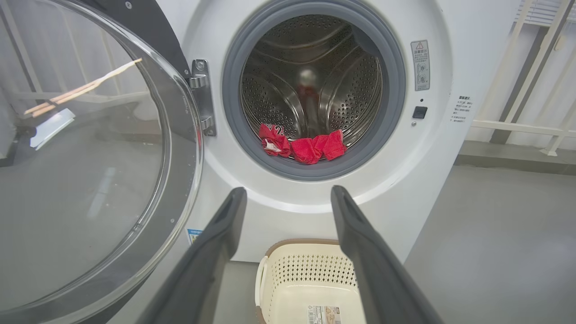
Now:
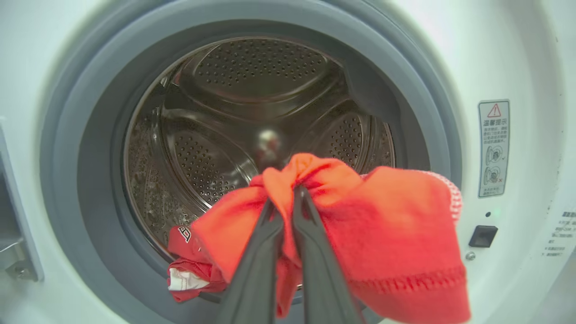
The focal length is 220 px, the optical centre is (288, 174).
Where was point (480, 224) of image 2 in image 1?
[417, 106]
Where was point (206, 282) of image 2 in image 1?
[279, 150]
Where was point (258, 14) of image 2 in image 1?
[314, 12]
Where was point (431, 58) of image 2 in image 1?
[386, 24]
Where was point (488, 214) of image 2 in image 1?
[421, 100]
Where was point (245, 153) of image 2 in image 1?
[291, 87]
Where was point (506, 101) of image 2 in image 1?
[425, 40]
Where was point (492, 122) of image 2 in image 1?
[418, 51]
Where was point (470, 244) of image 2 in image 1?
[413, 116]
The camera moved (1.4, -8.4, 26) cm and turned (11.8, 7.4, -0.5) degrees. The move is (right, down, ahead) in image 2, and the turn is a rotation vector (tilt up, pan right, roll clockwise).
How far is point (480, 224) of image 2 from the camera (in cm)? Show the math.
Match in image 1: (417, 106)
Lens distortion: small
With the camera's turn undone = (417, 106) rotated by (-11.8, -7.4, 0.5) degrees = (378, 157)
Disparity in x = 378 - 480 = -102 px
Pixels from centre = 378 - 288 = 90 px
Depth = (focal length * move right - pixels from centre * move ahead) / disparity = (220 * 1.4 - 90 * 26) / (-102) = (308 - 2340) / (-102) = -2032 / (-102) = 19.9 cm
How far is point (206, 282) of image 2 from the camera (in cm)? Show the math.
Match in image 1: (279, 150)
Lens distortion: small
With the camera's turn undone = (279, 150) rotated by (-11.8, -7.4, 0.5) degrees = (250, 195)
Disparity in y = 195 - 282 = -87 px
Pixels from centre = 195 - 174 = 21 px
Depth = (focal length * move down - pixels from centre * move ahead) / disparity = (220 * (-8.4) - 21 * 26) / (-87) = (-1848 - 546) / (-87) = -2394 / (-87) = 27.5 cm
